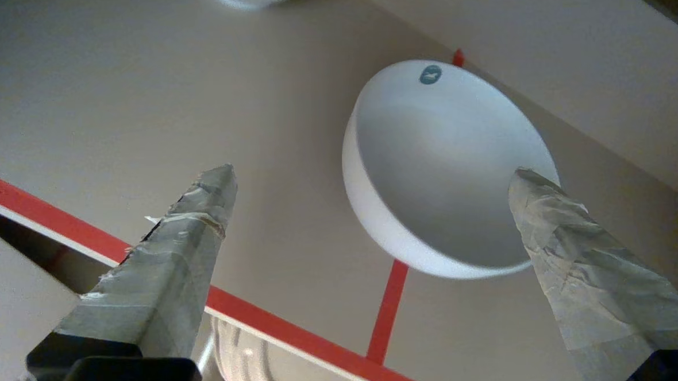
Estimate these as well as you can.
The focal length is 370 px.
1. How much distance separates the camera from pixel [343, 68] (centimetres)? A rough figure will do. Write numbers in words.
Twenty-six centimetres.
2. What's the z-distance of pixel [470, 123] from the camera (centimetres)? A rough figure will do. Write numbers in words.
Twenty-two centimetres.
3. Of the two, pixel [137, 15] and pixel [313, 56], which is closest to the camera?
Pixel [137, 15].
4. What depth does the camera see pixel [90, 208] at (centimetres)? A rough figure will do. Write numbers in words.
Seventeen centimetres.
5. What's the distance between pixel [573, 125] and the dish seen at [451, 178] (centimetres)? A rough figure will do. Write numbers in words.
Eighteen centimetres.
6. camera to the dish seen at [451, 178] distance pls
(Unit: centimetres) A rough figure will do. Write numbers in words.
Twenty-two centimetres.
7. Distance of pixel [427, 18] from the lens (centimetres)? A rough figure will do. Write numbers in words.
Thirty centimetres.
